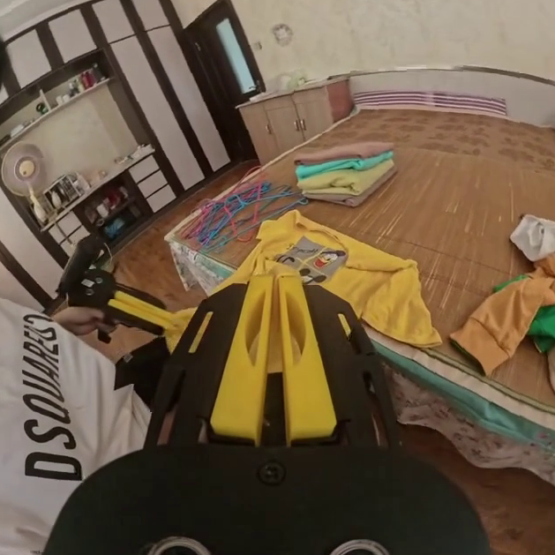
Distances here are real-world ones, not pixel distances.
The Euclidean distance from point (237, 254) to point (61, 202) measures 278 centimeters.
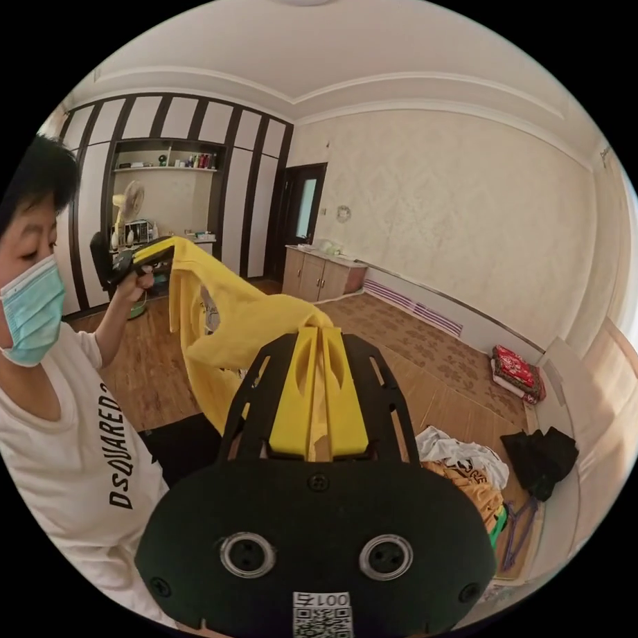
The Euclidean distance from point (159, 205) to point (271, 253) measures 232 centimeters.
